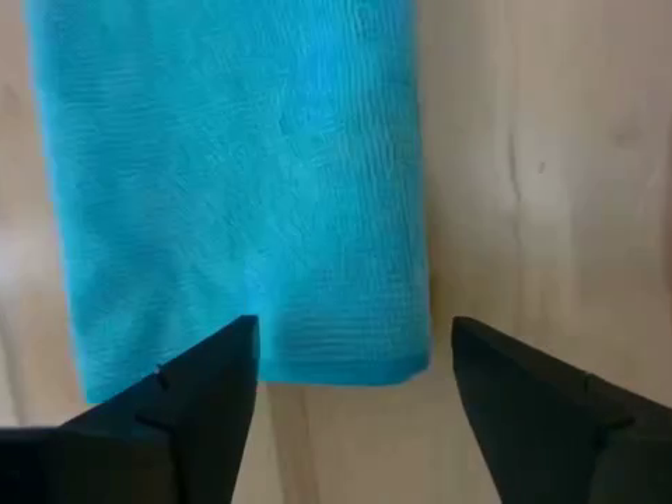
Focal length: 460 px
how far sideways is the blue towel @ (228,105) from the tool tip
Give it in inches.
left: 1.3 in
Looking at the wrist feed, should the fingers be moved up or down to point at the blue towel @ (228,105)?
up
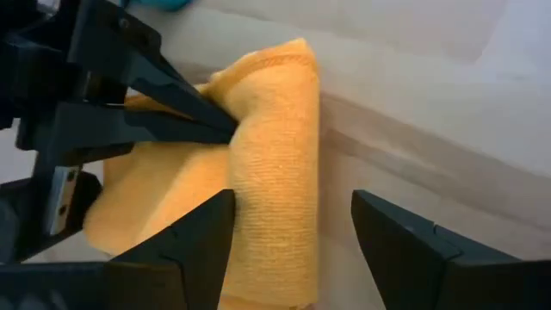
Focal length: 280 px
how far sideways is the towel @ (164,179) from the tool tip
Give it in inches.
left: 2.7 in
